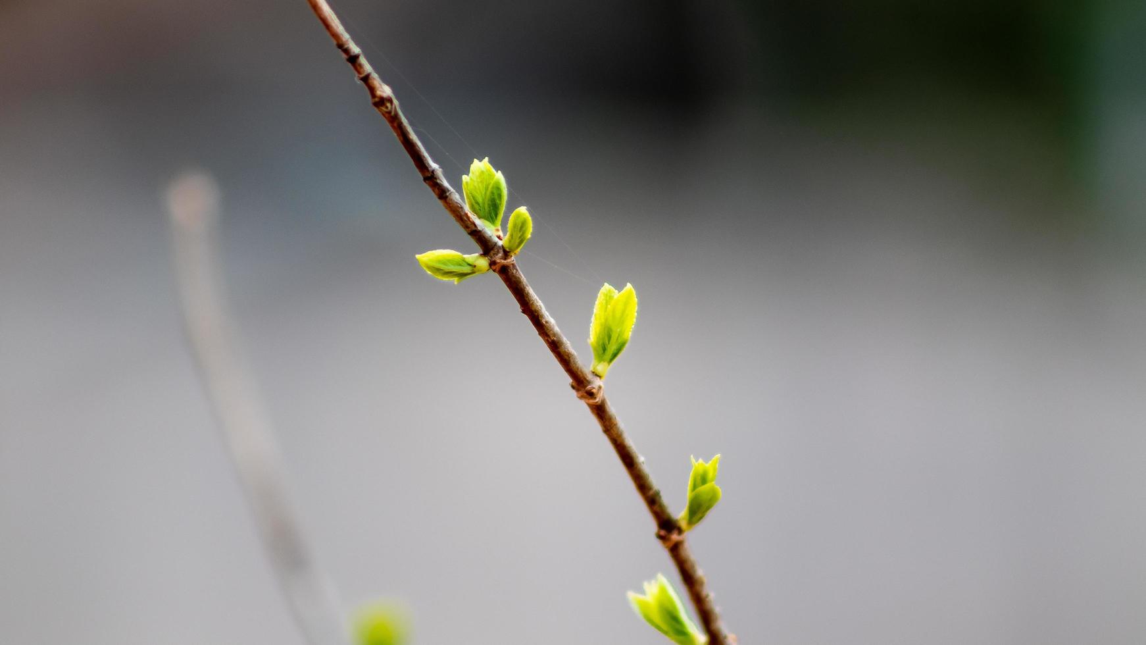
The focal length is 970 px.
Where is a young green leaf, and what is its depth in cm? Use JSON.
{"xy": [611, 326], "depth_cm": 16.0}
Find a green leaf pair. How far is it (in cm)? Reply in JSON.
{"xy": [494, 204], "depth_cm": 15.3}
